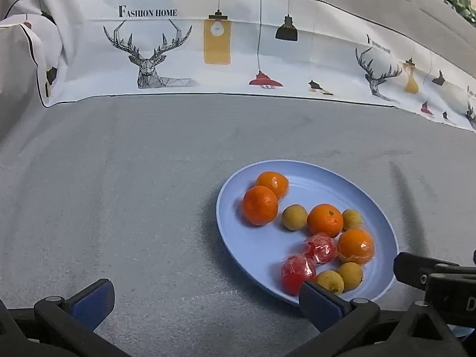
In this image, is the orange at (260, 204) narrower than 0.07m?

Yes.

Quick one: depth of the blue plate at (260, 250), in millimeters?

Looks like 266mm.

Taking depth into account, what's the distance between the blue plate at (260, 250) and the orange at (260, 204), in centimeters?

4.5cm

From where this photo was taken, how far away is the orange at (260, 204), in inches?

About 10.7in from the camera.

